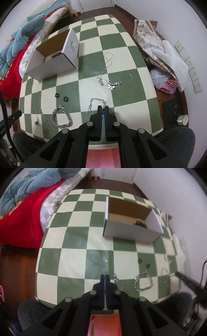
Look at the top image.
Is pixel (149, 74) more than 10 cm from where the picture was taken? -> Yes
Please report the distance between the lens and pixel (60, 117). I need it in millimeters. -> 179 mm
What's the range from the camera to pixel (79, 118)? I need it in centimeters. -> 17.0 cm
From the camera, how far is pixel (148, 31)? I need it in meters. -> 0.478 m
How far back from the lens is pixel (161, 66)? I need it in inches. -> 16.5 in
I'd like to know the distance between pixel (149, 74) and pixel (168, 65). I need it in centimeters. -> 34.5 cm
